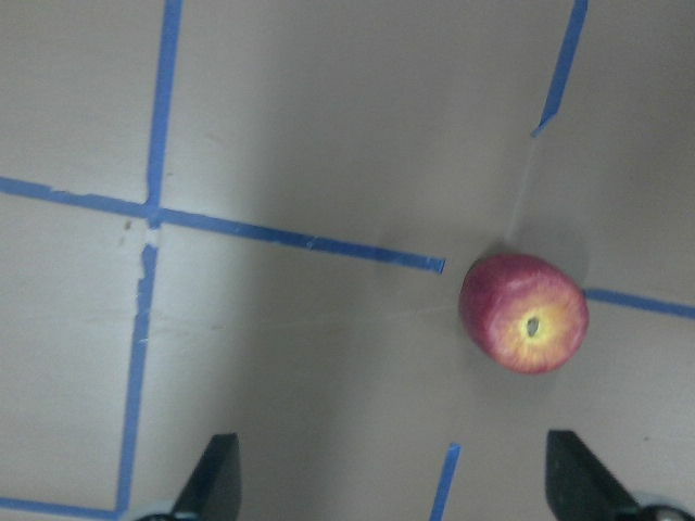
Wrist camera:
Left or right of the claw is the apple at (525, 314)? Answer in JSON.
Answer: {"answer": "right"}
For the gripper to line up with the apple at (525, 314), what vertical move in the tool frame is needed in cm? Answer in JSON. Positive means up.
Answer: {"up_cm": 1.1}
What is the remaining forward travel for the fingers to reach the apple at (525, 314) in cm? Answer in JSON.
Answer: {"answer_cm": 14.0}
